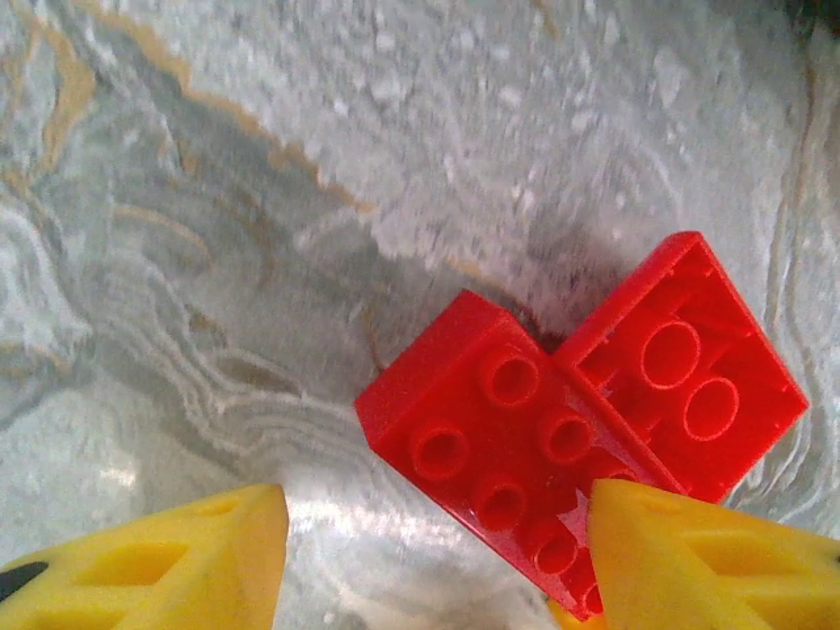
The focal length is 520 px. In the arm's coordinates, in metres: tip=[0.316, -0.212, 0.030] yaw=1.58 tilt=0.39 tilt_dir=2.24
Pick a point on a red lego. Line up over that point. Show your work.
Red lego: at (672, 360)
Going straight down, the gripper lands at: (433, 509)
Error right in the picture ≈ 0.045 m
Error up in the picture ≈ 0.026 m
Picture right, in the arm's axes = (cos(yaw), sin(yaw)) = (cos(1.58), sin(1.58)) = (-0.009, 1.000)
Picture up, in the arm's axes = (-sin(yaw), cos(yaw)) = (-1.000, -0.009)
Move = error right × picture right + error up × picture up = 0.045 × (-0.009, 1.000) + 0.026 × (-1.000, -0.009) = (-0.026, 0.045) m
New position = tip + move = (0.316, -0.212) + (-0.026, 0.045) = (0.290, -0.167) m
Length of the move = √((-0.026)² + 0.045²) = 0.052 m
Lined up already (within 0.02 m)? 0.052 ≥ 0.02, so no
